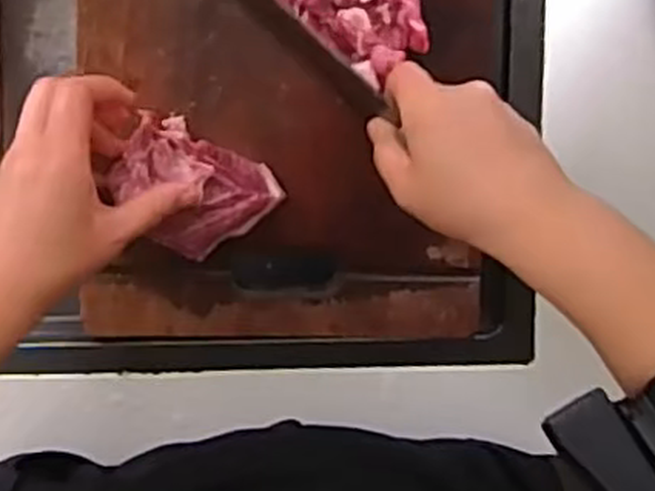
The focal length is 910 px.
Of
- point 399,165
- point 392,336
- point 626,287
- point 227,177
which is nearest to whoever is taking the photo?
point 626,287

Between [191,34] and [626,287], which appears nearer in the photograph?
[626,287]

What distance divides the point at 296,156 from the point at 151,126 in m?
0.09

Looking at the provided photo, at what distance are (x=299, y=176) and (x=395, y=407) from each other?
0.17m

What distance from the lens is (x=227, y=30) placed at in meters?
0.56

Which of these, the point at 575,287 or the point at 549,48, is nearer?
the point at 575,287

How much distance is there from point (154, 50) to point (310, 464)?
0.879 feet

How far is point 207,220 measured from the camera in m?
0.55

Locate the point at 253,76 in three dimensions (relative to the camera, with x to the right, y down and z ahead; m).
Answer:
(-0.047, -0.108, 0.568)

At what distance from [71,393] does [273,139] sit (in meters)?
0.21

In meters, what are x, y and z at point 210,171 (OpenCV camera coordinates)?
(-0.070, -0.045, 0.541)

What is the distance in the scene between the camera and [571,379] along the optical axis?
609 mm

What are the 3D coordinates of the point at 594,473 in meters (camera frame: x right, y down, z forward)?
(0.119, 0.100, 0.414)

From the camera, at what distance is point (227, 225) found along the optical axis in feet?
1.83

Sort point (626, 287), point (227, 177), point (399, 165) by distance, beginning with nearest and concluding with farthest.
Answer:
point (626, 287) → point (399, 165) → point (227, 177)

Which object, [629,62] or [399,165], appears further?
[629,62]

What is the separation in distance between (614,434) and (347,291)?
0.22 meters

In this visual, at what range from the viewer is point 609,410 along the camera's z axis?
41.9 cm

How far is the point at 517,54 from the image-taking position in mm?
579

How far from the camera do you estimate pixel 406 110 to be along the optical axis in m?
0.48

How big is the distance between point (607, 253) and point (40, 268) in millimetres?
284

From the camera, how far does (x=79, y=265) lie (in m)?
0.49

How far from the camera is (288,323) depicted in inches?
23.77
